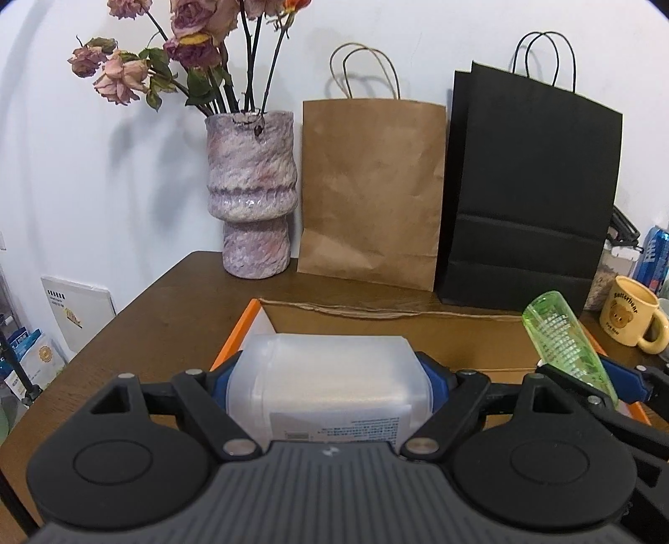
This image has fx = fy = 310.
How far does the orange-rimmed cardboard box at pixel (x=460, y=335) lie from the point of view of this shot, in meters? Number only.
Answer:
0.28
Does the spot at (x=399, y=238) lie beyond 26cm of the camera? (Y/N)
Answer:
Y
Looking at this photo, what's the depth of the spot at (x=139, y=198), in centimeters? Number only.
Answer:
56
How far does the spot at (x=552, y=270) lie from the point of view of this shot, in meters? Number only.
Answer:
0.37
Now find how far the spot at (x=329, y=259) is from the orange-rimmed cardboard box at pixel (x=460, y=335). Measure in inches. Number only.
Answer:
10
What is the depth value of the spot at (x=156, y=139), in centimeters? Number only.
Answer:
49
